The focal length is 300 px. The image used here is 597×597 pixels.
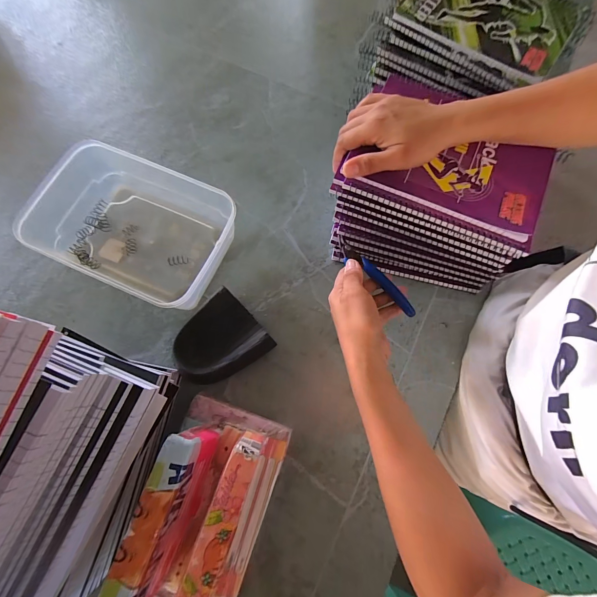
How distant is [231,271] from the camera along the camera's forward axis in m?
0.408

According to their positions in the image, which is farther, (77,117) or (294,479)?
(77,117)

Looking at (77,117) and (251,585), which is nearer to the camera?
(251,585)

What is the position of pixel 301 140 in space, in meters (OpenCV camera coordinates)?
(0.004, -0.246, 0.470)

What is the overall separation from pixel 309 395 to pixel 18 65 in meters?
0.764

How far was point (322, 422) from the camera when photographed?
35.3 cm

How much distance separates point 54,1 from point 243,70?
42.8 centimetres

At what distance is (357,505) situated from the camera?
331 millimetres

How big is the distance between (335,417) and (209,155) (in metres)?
0.422

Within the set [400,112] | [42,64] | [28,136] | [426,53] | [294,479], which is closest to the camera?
[400,112]

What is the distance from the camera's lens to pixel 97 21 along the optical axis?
0.552 m

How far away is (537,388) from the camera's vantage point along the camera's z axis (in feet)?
0.856

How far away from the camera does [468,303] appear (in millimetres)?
395

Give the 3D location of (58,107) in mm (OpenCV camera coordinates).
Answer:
(-401, -318, 502)

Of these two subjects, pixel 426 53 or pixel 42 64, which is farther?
pixel 42 64

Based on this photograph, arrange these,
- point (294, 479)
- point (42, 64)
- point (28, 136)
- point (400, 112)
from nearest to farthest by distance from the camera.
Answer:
1. point (400, 112)
2. point (294, 479)
3. point (28, 136)
4. point (42, 64)

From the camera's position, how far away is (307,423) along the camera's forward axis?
0.352 meters

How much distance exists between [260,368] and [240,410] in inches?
2.13

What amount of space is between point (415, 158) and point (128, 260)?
0.378 meters

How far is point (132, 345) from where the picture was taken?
15.00 inches

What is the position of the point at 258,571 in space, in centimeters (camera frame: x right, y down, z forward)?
(-4.3, 28.9, 31.3)

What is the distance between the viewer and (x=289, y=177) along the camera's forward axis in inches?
17.67

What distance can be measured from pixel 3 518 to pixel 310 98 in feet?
1.928
